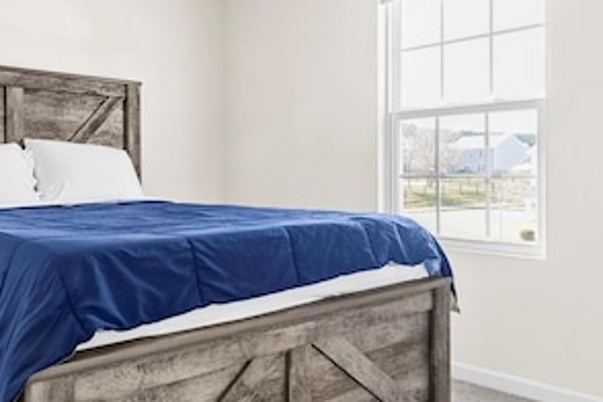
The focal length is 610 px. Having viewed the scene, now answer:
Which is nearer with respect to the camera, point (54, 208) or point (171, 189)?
point (54, 208)

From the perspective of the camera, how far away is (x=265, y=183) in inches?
167

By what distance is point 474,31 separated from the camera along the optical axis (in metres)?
3.28

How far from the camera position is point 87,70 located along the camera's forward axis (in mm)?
3613

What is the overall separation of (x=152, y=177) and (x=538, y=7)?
97.8 inches

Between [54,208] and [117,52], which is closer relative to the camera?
[54,208]

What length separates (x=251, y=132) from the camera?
4.32 m

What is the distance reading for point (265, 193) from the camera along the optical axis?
13.9 ft

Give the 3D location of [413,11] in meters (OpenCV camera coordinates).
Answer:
(0.62, -1.09, 3.53)

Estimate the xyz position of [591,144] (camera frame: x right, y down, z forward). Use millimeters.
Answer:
(1237, -258, 2844)

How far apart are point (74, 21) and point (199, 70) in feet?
3.42

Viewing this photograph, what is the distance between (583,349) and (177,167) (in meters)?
2.60

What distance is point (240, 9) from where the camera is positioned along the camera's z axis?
4.36 metres

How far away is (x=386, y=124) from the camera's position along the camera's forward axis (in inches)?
143

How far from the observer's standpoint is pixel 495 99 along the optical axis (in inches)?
126

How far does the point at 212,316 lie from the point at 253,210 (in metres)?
1.00

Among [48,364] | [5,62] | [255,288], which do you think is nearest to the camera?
[48,364]

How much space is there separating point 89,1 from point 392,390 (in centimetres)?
289

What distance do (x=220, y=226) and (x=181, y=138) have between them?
8.34ft

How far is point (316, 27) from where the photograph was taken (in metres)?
3.87

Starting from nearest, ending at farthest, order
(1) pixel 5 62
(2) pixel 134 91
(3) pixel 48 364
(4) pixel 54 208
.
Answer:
(3) pixel 48 364
(4) pixel 54 208
(1) pixel 5 62
(2) pixel 134 91

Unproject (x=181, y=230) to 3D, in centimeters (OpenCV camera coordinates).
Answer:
(-35, 8, 171)
